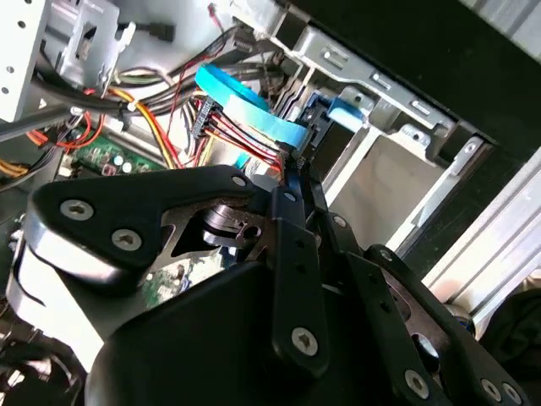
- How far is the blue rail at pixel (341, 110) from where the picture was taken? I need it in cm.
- 15 cm
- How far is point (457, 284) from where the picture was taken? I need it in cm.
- 40 cm
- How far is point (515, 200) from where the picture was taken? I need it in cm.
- 36 cm
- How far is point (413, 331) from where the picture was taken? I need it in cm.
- 10 cm
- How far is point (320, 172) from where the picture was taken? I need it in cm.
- 18 cm
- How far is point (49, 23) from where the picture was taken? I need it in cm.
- 27 cm
